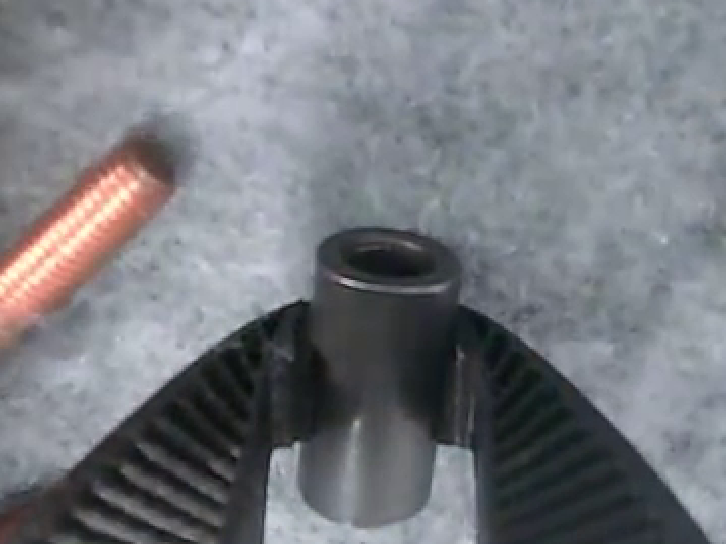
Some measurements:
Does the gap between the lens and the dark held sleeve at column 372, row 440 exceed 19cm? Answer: nope
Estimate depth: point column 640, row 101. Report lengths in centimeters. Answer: I'd estimate 11.3cm.
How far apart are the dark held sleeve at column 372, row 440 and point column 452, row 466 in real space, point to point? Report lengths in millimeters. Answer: The distance is about 28mm.
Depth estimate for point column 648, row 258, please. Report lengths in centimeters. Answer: Maybe 12.1cm.
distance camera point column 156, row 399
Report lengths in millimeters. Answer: I'd estimate 101mm.
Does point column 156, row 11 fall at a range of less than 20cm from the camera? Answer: yep
